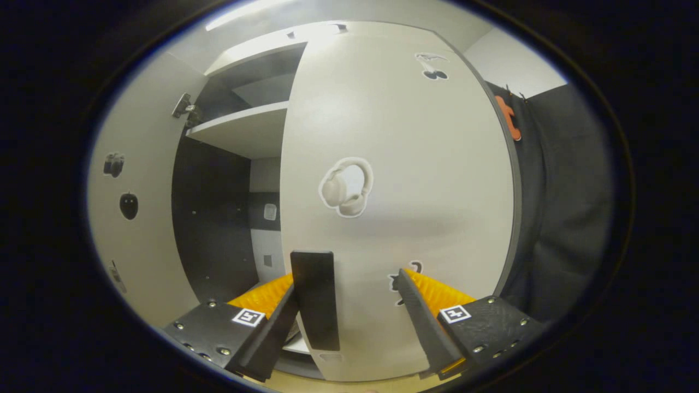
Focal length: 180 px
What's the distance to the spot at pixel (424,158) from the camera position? Approx. 5.4 in.
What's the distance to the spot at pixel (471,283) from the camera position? Approx. 5.4 in.
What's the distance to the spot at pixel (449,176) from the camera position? Approx. 5.4 in.
